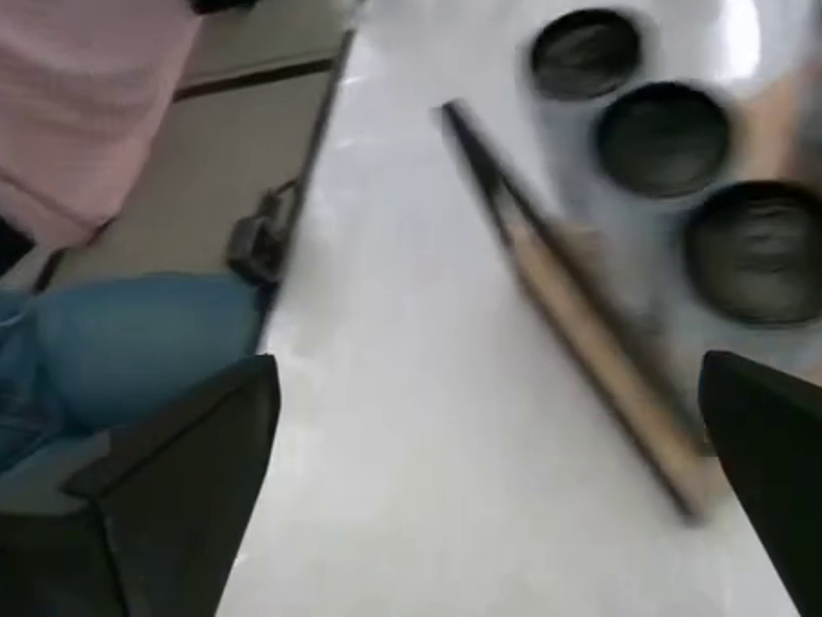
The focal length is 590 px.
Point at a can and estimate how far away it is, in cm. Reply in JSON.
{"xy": [584, 51], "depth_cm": 25.0}
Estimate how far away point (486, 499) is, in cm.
37.6
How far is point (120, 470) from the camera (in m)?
0.062
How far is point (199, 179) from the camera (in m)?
1.963
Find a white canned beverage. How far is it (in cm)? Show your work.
Position in the image: (662, 162)
Edge pixels: (603, 251), (701, 89)
Span in the image = √((701 − 603)² + (251 − 89)²) = 189 px
Physical span ≈ 7.4 cm
Distance = focal length × physical span ÷ span in the image = 590 × 7.4 ÷ 189 = 23.1 cm
